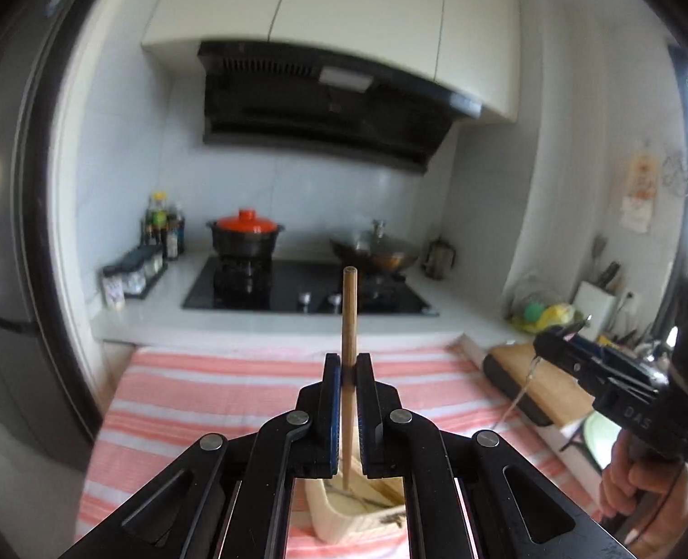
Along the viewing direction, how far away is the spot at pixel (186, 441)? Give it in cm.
34.4cm
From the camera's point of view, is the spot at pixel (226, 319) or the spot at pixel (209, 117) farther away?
the spot at pixel (209, 117)
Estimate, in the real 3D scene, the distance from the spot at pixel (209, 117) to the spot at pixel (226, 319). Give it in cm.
66.9cm
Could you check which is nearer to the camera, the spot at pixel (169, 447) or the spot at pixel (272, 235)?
the spot at pixel (169, 447)
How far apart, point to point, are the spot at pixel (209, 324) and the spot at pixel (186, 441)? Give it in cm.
29.5cm
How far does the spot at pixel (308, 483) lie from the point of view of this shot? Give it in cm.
30.1cm
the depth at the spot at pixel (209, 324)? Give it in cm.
58.7cm
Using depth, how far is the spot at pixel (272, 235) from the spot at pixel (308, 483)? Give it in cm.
66.3cm
